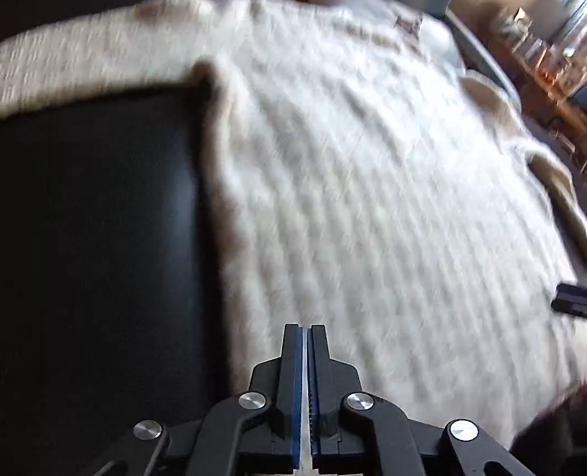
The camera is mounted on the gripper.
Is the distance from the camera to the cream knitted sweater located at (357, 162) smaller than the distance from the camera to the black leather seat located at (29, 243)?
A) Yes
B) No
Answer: B
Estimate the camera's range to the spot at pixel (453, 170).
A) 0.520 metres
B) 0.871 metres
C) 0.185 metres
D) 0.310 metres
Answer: D
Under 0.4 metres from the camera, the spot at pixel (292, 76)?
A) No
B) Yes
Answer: B
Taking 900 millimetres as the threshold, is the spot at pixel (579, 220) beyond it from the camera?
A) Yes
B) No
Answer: B
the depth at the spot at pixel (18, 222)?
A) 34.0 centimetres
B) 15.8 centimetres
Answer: B
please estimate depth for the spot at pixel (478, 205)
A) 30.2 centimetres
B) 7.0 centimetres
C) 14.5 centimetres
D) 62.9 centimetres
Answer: A
